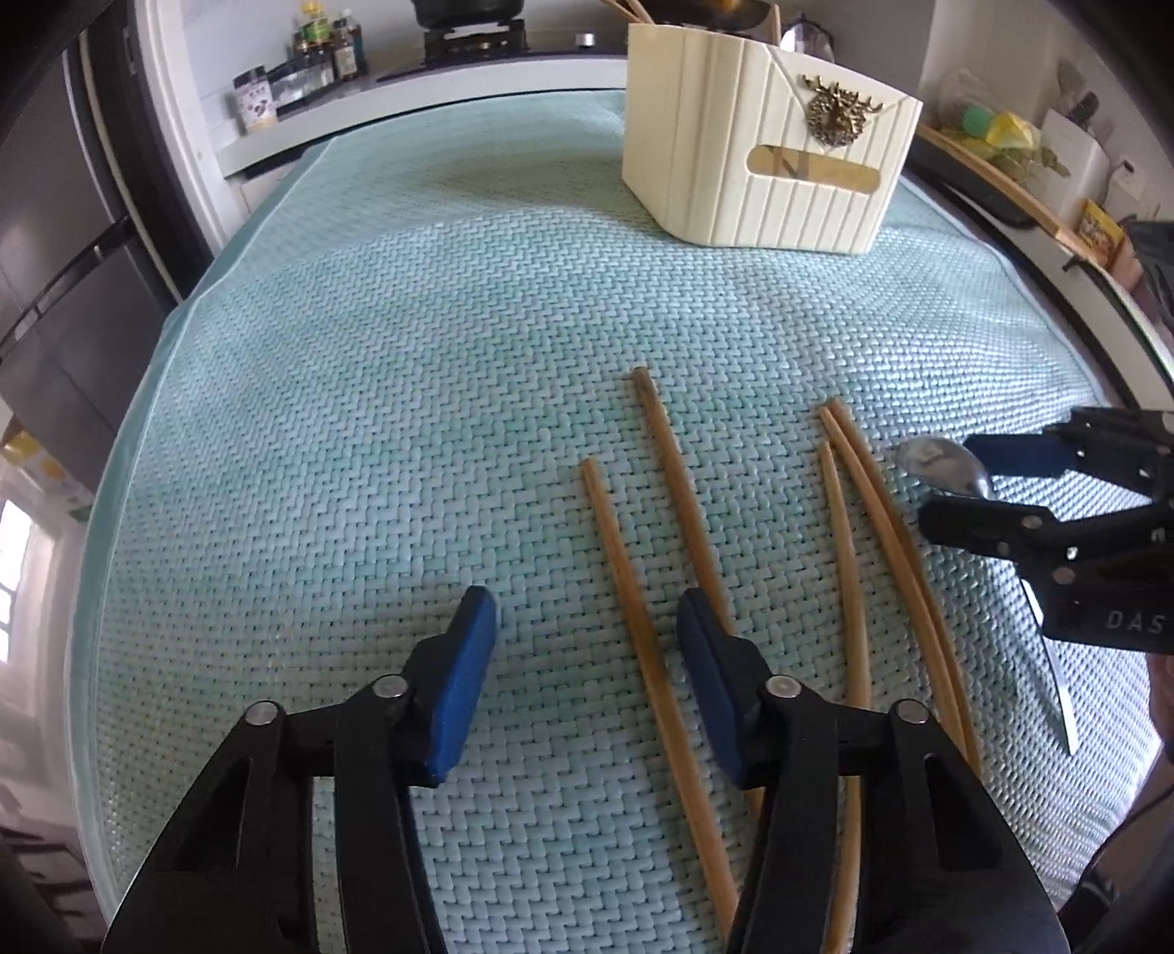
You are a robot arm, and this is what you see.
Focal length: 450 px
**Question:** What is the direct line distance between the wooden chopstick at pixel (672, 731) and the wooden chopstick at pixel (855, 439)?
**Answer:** About 12.4cm.

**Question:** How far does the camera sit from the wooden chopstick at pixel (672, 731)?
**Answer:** About 10.6cm.

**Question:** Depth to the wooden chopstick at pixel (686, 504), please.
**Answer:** About 13.9cm.

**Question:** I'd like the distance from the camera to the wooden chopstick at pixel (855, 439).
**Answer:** About 15.1cm.

